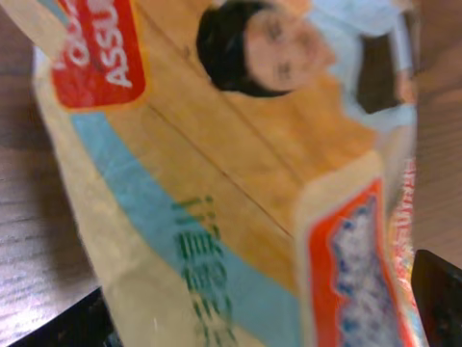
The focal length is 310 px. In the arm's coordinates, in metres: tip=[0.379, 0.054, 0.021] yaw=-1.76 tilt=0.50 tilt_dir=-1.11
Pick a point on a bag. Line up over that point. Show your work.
Bag: pixel (229, 111)
Going straight down, the gripper lands at: (269, 286)
Offset right in the image ≈ -0.018 m
Offset up in the image ≈ 0.051 m
Image right, in the arm's axes = (cos(yaw), sin(yaw)) = (cos(-1.76), sin(-1.76)) = (-0.188, -0.982)
Image up, in the arm's axes = (-sin(yaw), cos(yaw)) = (0.982, -0.188)
Move = offset right × image right + offset up × image up = -0.018 × (-0.188, -0.982) + 0.051 × (0.982, -0.188) = (0.053, 0.008) m
Goal = tip + move = (0.379, 0.054) + (0.053, 0.008) = (0.432, 0.062) m
Distance to move = √(0.053² + 0.008²) = 0.054 m
Already lined up (within 0.02 m)? 0.054 ≥ 0.02, so no
